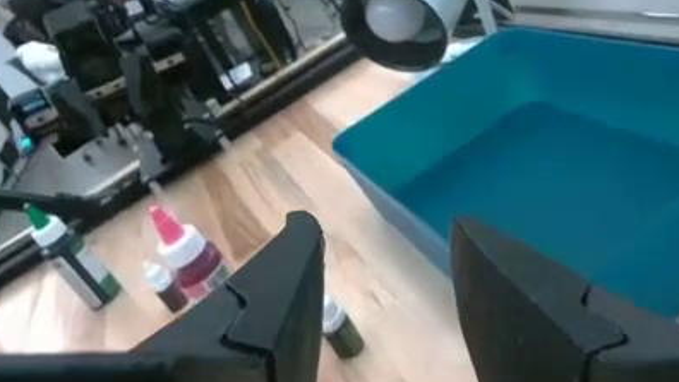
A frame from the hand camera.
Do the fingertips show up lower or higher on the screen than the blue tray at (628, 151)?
lower
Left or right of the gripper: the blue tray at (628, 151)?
right
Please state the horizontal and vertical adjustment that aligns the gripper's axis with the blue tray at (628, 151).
7.4 in to the right, 3.4 in down
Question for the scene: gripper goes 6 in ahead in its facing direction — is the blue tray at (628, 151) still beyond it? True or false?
true
